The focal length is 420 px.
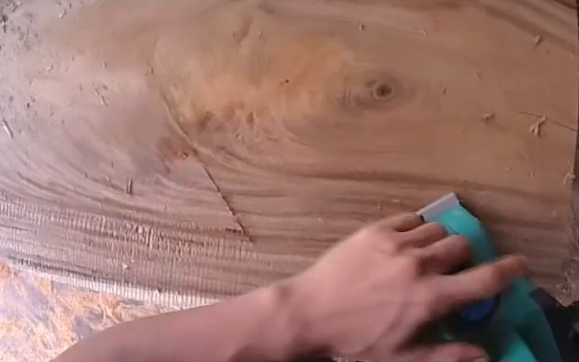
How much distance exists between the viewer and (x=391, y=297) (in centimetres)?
24.8

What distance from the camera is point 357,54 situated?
37.5cm

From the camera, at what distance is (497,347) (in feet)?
0.853

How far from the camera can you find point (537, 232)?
359 millimetres

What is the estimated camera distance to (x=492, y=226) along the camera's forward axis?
1.192 feet

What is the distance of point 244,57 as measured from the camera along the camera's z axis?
380mm

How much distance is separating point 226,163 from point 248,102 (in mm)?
59

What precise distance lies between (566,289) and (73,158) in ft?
4.967

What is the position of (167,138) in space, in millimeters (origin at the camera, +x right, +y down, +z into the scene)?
(-114, -39, 384)

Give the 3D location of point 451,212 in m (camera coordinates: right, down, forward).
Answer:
(0.139, 0.027, 0.345)

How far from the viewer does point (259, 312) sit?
26.6 centimetres

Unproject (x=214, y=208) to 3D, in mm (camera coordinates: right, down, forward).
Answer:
(-69, 25, 381)

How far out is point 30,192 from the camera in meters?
0.396

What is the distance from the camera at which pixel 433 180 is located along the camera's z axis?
36.8cm
